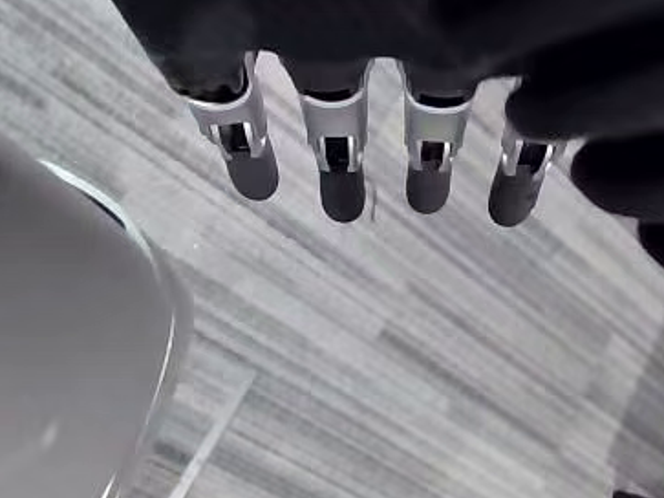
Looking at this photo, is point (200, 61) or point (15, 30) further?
point (15, 30)

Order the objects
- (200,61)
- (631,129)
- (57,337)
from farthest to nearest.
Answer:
(57,337) → (200,61) → (631,129)

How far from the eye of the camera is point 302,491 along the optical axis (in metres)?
0.635

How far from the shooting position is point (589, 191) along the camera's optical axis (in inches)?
3.47

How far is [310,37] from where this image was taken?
0.094m

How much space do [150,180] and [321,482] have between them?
1.246ft

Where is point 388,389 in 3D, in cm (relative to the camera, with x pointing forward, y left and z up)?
(66.5, -6.9, -16.9)

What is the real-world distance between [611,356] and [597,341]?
1.38 inches

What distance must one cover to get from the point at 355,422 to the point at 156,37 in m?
0.604

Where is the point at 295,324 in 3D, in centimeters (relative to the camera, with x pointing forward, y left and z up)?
(64.6, 3.9, -8.6)

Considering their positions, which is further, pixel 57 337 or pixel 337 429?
pixel 337 429

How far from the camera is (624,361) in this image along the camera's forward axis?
746mm

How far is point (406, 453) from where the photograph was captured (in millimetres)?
666

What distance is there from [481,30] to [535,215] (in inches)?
27.68

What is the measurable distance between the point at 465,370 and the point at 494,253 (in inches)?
6.28

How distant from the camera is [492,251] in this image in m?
0.709

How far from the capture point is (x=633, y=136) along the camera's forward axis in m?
0.074

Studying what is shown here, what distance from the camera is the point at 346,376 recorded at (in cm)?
65.5

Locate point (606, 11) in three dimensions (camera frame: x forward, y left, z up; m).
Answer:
(0.051, -0.027, 0.024)

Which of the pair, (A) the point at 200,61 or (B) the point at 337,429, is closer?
(A) the point at 200,61

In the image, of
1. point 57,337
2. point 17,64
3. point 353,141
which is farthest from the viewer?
point 17,64

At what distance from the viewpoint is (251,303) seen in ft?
2.094

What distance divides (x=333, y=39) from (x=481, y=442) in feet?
2.264
